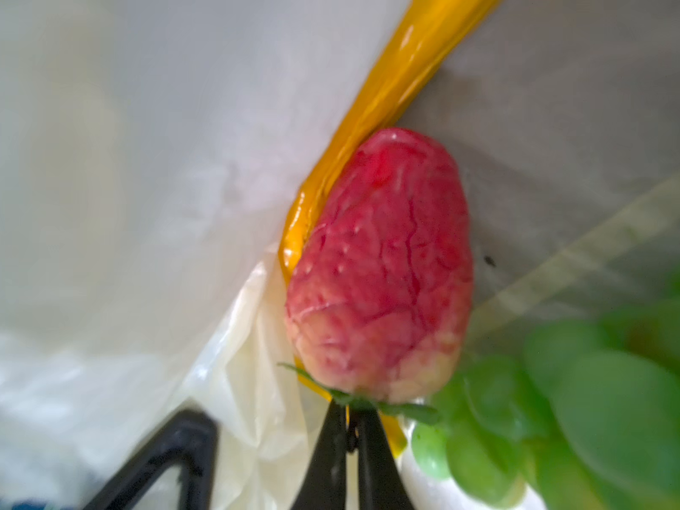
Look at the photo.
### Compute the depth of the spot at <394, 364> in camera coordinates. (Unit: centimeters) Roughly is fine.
8

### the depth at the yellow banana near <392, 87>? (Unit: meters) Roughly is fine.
0.08

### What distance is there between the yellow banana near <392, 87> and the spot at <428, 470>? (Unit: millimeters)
119

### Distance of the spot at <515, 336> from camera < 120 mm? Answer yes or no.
Yes.

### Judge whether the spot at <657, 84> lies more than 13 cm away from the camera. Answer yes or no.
No.

